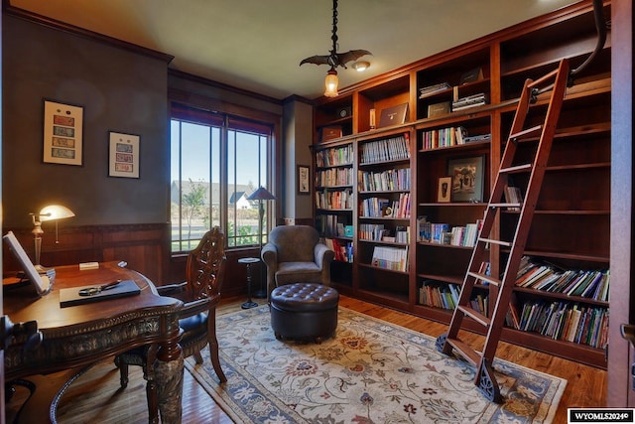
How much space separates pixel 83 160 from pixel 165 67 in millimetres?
1223

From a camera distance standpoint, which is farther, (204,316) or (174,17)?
(174,17)

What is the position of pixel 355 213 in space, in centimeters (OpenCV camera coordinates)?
(48, 2, 392)

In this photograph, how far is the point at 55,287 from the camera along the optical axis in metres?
1.73

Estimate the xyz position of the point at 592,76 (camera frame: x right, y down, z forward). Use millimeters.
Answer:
(2271, -1113, 2568)

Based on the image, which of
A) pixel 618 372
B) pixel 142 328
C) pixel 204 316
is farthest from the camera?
pixel 204 316

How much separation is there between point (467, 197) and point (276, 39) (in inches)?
94.7

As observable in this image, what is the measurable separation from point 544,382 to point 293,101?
394 centimetres

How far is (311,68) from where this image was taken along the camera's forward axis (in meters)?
3.43

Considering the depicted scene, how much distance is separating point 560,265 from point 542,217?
0.44 meters

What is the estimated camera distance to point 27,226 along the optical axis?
252 cm

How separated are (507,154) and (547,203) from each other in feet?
2.61

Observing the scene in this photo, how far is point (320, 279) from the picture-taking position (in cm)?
338

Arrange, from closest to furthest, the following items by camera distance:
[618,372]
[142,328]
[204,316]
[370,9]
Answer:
[618,372] → [142,328] → [204,316] → [370,9]

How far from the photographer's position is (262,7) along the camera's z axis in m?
2.40

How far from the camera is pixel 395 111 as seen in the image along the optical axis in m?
3.64

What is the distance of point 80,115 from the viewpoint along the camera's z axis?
8.95 feet

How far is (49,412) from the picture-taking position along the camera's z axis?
141 cm

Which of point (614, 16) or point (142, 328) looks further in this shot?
point (142, 328)

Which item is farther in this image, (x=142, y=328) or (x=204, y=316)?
(x=204, y=316)

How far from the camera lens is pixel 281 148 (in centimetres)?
446

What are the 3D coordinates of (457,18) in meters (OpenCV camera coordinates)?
(1.14, -1.58, 2.54)

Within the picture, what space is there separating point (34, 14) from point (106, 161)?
1.22m
